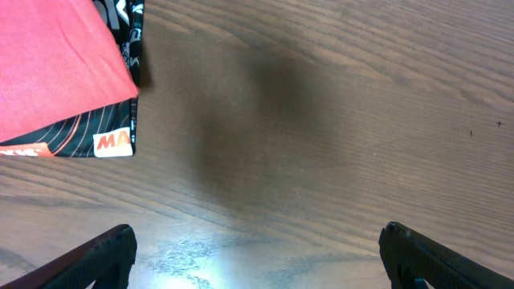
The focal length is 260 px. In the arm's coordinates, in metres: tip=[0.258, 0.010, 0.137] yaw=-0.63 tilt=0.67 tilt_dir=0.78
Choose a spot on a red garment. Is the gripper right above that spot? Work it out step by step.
Red garment: at (65, 75)
Where the gripper would land: (237, 213)
Error right in the picture ≈ -0.128 m
Error up in the picture ≈ 0.098 m
Picture right, in the arm's axes = (cos(yaw), sin(yaw)) = (cos(-0.63), sin(-0.63)) = (0.808, -0.589)
Picture up, in the arm's axes = (-sin(yaw), cos(yaw)) = (0.589, 0.808)
Move = error right · picture right + error up · picture up = -0.128 · (0.808, -0.589) + 0.098 · (0.589, 0.808) = (-0.046, 0.155) m
Target = tip + move = (0.258, 0.010) + (-0.046, 0.155) = (0.212, 0.165) m
Length of the move = √((-0.046)² + 0.155²) = 0.162 m
Lined up (within 0.02 m)? 0.162 ≥ 0.02, so no
